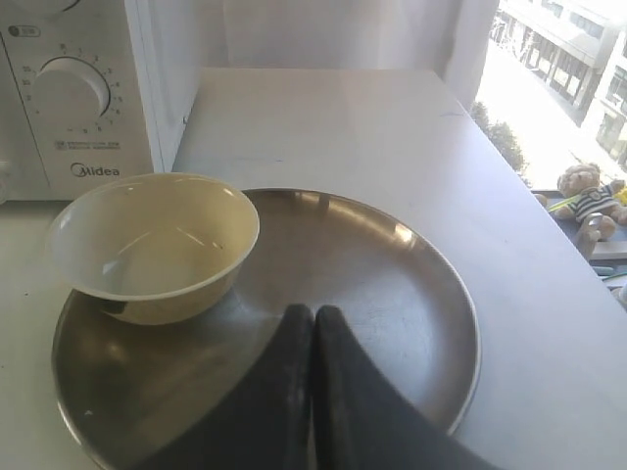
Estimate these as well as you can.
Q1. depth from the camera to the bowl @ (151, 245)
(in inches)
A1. 13.7 in

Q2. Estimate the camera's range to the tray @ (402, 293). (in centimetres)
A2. 32.4 cm

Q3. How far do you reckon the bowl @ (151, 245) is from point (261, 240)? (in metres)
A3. 0.079 m

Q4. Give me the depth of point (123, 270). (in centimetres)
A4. 33.3 cm

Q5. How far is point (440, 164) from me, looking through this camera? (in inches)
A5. 18.6 in

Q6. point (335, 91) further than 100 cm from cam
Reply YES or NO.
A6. NO

